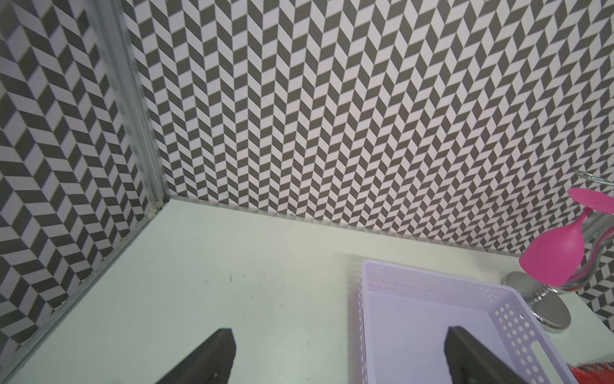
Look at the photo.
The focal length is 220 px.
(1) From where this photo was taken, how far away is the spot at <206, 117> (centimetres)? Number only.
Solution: 49.4
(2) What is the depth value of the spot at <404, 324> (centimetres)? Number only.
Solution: 40.3
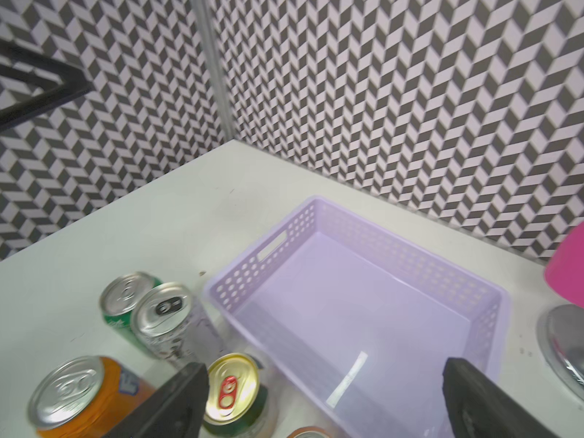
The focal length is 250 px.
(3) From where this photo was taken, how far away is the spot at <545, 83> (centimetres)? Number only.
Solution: 33.1
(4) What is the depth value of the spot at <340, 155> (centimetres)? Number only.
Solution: 60.6
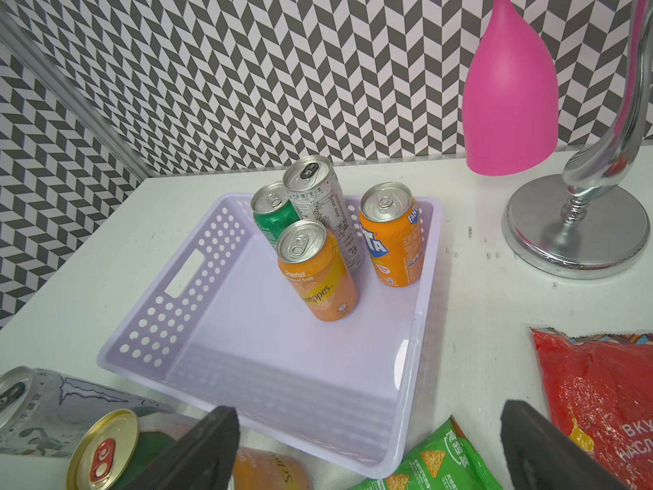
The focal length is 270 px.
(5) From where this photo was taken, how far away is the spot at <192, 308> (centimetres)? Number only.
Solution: 41.1
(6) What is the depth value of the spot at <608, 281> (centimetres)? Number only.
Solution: 26.8
